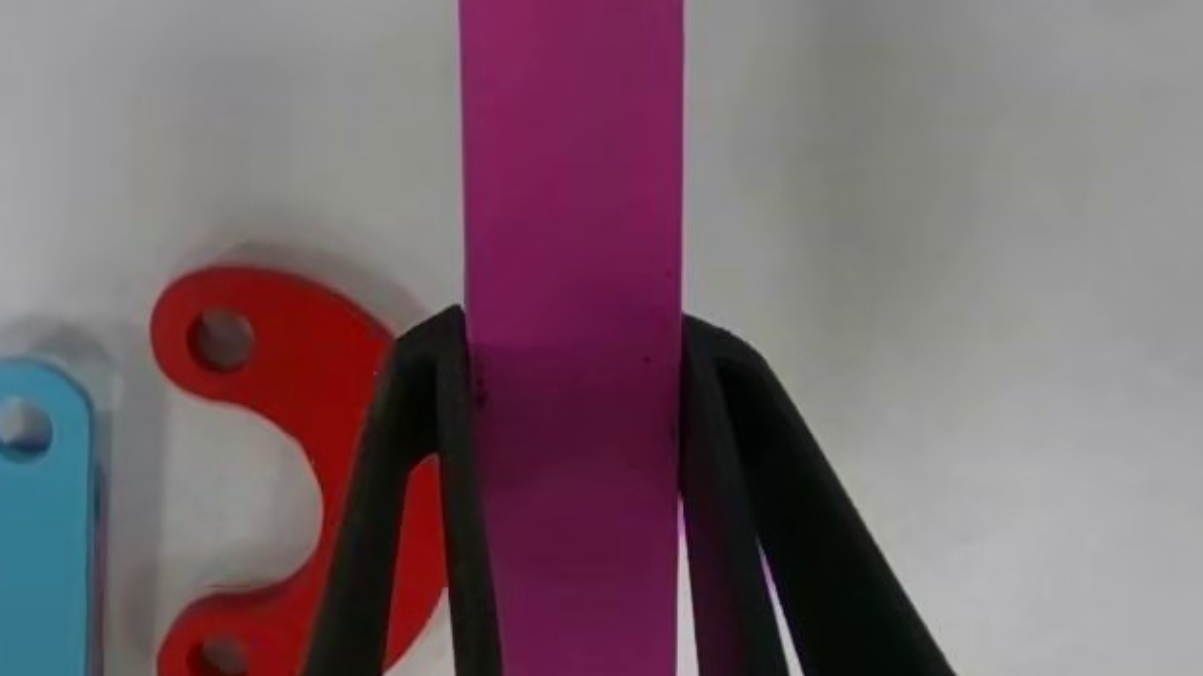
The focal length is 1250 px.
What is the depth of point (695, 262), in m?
0.180
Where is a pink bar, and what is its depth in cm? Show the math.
Location: (570, 108)
Edges: (470, 341), (680, 341)
Apparent span = 680 - 470 = 210 px
Actual span ≈ 2.0 cm
Depth = focal length × actual span / apparent span = 1250 × 2.0 / 210 = 11.9 cm
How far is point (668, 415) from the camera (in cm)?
12.0
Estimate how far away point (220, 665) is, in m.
0.196
